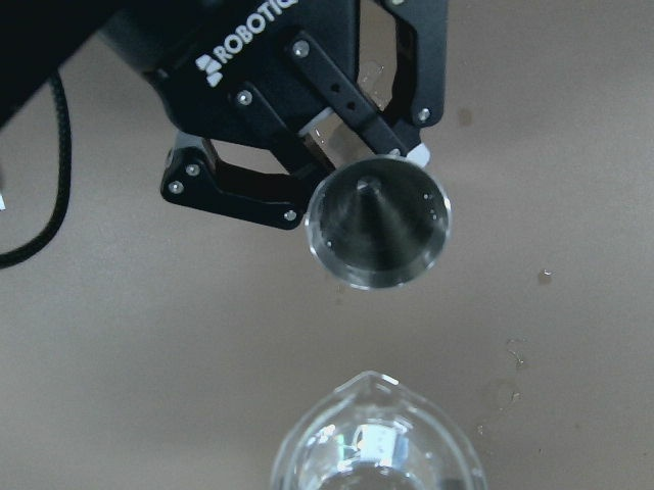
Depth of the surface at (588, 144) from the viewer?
0.345 m.
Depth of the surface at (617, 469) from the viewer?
0.443 m.
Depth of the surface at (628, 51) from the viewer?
0.322 m.
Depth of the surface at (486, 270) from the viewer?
0.383 m.
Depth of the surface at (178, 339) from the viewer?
0.425 m.
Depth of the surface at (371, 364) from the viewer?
0.422 m.
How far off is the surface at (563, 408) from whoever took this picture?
0.424 m.
